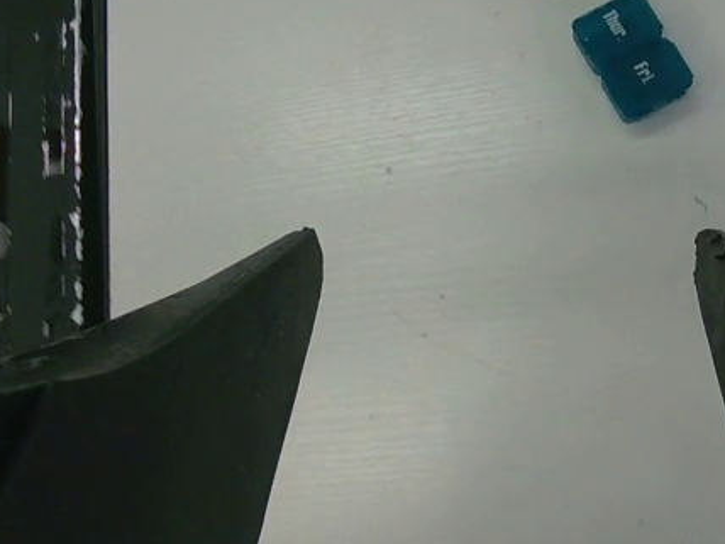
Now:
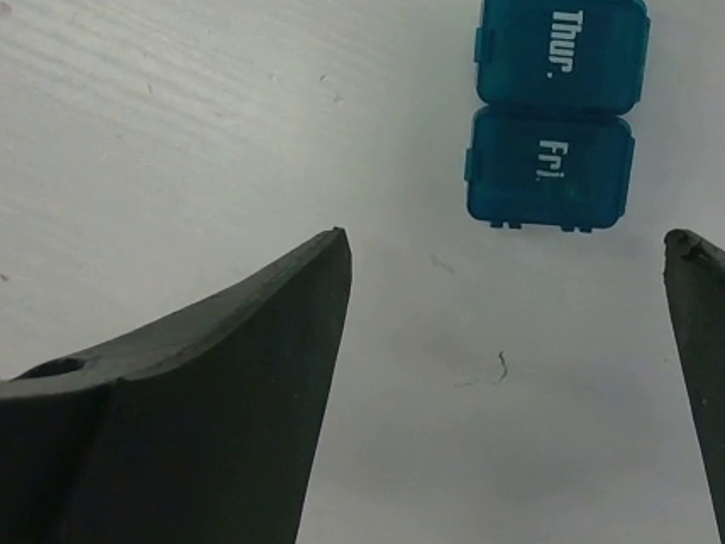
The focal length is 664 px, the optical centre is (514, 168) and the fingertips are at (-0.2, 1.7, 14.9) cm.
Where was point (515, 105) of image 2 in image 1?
[614, 58]
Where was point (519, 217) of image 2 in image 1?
[648, 104]
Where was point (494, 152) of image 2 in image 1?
[618, 84]
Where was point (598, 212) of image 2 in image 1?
[681, 81]
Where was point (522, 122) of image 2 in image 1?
[620, 63]
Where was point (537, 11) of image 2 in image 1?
[596, 20]
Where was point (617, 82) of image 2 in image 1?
[648, 25]
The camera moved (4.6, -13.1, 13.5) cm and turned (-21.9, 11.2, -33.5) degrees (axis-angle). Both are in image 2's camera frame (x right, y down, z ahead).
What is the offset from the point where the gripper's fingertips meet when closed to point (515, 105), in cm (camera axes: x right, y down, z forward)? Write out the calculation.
Match in image 1: (614, 58)
Lens distortion: small
Without the rotation = (614, 58) rotated by (21.9, -11.2, 33.5) degrees = (621, -166)
Parallax in y = -166 - 105 = -271 px
Pixels from centre = -166 - 168 = -334 px
Depth = (focal length * move down - pixels from centre * move ahead) / parallax = (664 * (-13.1) - (-334) * 13.5) / (-271) = (-8698.4 - (-4509)) / (-271) = -4189.4 / (-271) = 15.5 cm
Right of the camera = (x - centre x) * depth / focal length = (515 - 514) * 15.5 / 664 = 0.0 cm
Down from the camera = (y - centre y) * depth / focal length = (105 - 168) * 15.5 / 664 = -1.5 cm
From the fingertips = (right, down, depth) - fingertips = (0.0, -1.5, 15.5) - (-0.2, 1.7, 14.9) = (0.2, -3.2, 0.6) cm
If I closed now, would that point be between the fingertips? no
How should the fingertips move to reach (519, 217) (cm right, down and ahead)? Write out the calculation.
Match in image 1: (648, 104)
Lens distortion: small
Without the rotation = (648, 104) rotated by (21.9, -11.2, 33.5) degrees = (619, -98)
Parallax in y = -98 - 217 = -315 px
Pixels from centre = -98 - 168 = -266 px
Depth = (focal length * move down - pixels from centre * move ahead) / parallax = (664 * (-13.1) - (-266) * 13.5) / (-315) = (-8698.4 - (-3591)) / (-315) = -5107.4 / (-315) = 16.2 cm
Right of the camera = (x - centre x) * depth / focal length = (519 - 514) * 16.2 / 664 = 0.1 cm
Down from the camera = (y - centre y) * depth / focal length = (217 - 168) * 16.2 / 664 = 1.2 cm
From the fingertips = (right, down, depth) - fingertips = (0.1, 1.2, 16.2) - (-0.2, 1.7, 14.9) = (0.3, -0.5, 1.3) cm
If I closed now, would that point be between the fingertips? maybe
